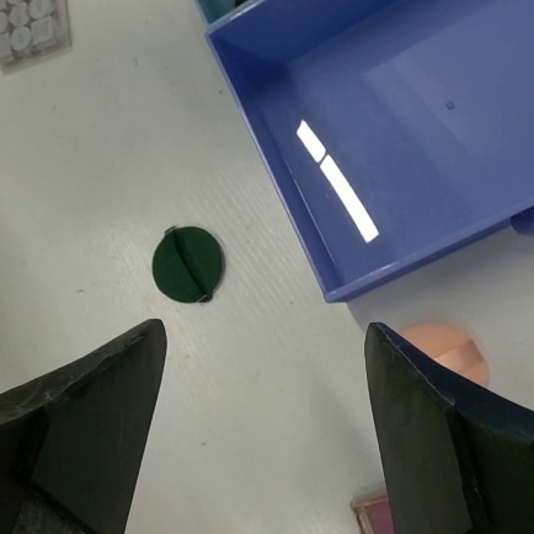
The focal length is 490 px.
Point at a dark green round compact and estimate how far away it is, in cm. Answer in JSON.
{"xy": [187, 259], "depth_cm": 33.6}
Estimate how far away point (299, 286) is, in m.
0.318
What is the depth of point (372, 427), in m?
0.299
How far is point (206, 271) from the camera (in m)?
0.331
